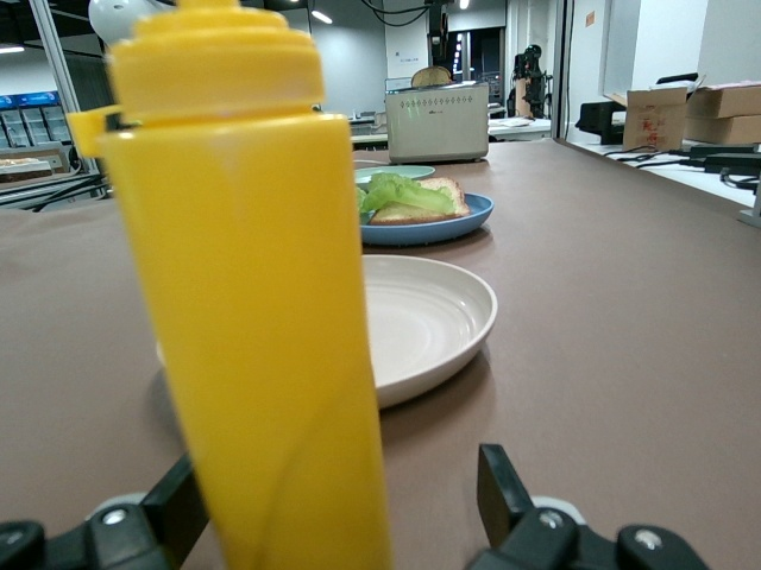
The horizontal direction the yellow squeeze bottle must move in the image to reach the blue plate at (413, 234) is right.
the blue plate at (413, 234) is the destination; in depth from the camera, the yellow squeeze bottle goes farther
